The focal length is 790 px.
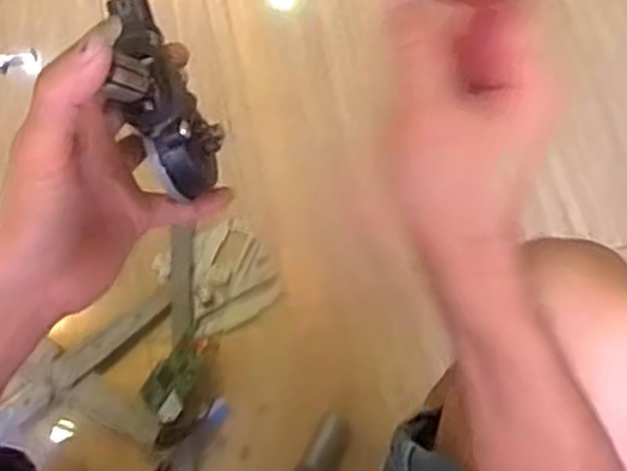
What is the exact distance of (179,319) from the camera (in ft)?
2.861

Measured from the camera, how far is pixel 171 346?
0.868m

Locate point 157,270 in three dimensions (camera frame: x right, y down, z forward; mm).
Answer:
(-180, 39, 910)

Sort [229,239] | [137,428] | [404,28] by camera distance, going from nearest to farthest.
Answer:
[404,28]
[137,428]
[229,239]

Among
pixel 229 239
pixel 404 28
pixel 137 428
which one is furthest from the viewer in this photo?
pixel 229 239

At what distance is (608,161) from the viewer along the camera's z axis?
39.46 inches

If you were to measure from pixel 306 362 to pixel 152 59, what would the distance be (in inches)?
21.40

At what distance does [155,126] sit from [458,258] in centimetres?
17.1

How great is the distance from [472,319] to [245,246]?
0.602m

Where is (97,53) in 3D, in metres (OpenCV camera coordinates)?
(-0.091, -0.077, 0.324)

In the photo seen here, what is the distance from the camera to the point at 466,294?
0.349 m

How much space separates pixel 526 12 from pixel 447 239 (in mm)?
102

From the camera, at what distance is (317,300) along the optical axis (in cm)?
90.7

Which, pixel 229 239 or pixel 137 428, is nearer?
pixel 137 428

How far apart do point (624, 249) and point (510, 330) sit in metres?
0.683

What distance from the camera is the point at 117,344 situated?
871mm

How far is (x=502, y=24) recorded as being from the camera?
0.288 m

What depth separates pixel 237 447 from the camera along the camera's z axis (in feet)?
2.829

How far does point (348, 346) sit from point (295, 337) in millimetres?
60

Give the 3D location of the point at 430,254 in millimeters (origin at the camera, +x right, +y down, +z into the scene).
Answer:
(50, 8, 342)

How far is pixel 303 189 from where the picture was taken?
3.124ft

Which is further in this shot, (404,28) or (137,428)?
(137,428)
